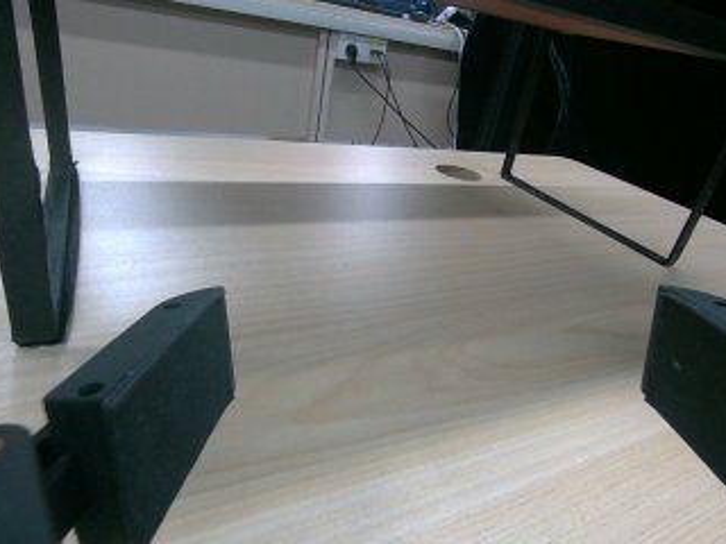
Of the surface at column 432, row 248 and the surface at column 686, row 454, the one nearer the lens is the surface at column 686, row 454.
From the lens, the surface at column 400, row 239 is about 42.8 cm away.
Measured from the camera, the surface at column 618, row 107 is 114.0 cm away.
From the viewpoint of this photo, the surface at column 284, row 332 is 28.0 cm away.
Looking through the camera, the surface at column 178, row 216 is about 39.8 cm away.
